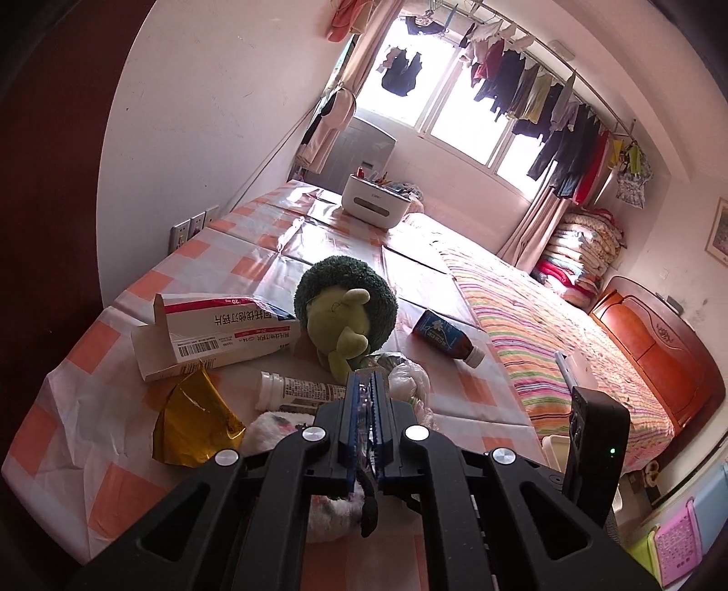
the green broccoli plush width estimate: 10.8 centimeters
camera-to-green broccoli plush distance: 25.4 centimeters
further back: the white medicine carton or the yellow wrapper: the white medicine carton
